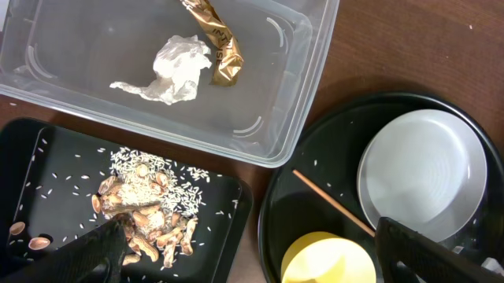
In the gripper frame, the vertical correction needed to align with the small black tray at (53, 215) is 143 mm down.
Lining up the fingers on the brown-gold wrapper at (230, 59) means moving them 25 mm left and 30 mm up.
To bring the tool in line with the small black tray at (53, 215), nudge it left.
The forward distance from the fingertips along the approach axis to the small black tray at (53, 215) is 164 mm.
